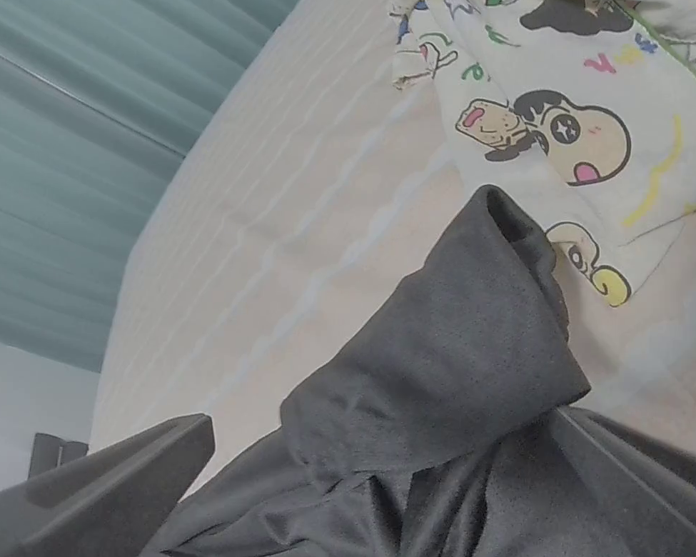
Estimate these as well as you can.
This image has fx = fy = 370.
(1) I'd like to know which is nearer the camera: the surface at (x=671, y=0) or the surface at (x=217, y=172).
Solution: I'd say the surface at (x=671, y=0).
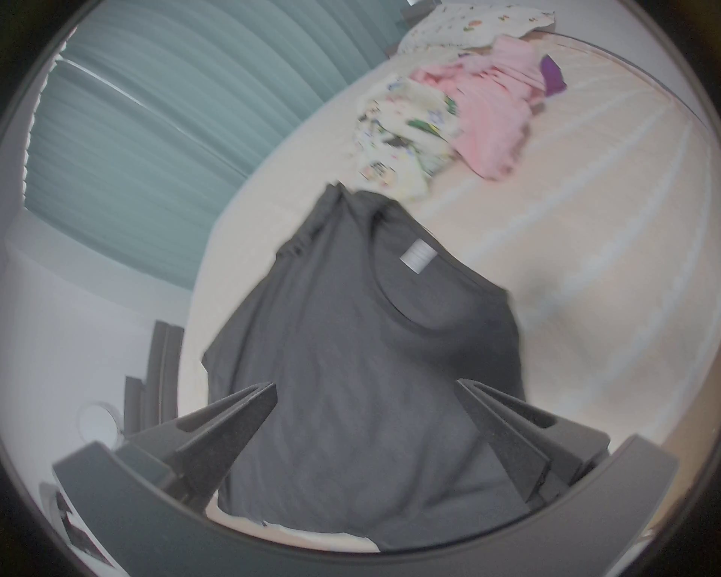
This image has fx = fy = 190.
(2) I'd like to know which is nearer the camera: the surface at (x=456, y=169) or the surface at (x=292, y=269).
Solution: I'd say the surface at (x=456, y=169).
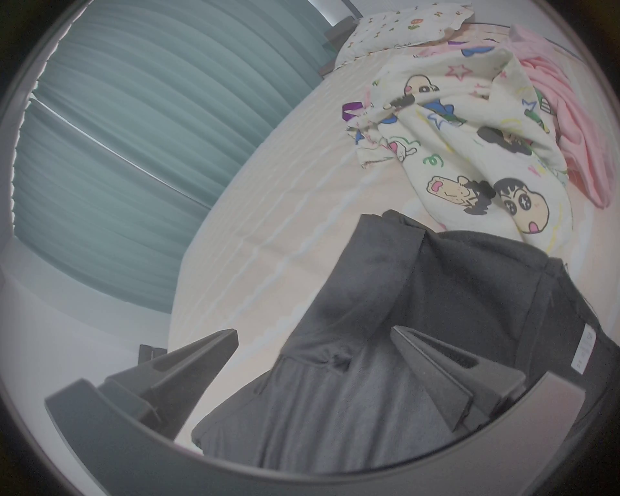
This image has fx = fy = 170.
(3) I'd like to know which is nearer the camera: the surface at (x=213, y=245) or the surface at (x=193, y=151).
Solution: I'd say the surface at (x=213, y=245).
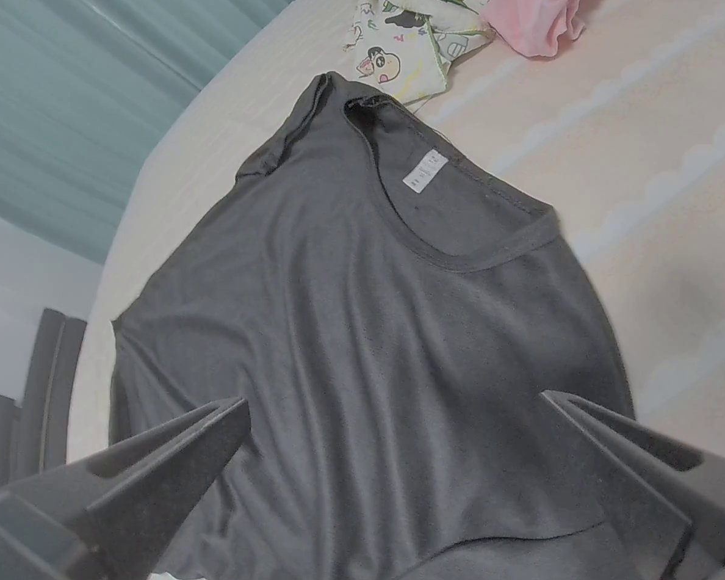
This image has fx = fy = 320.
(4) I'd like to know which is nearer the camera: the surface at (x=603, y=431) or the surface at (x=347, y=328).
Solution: I'd say the surface at (x=603, y=431).
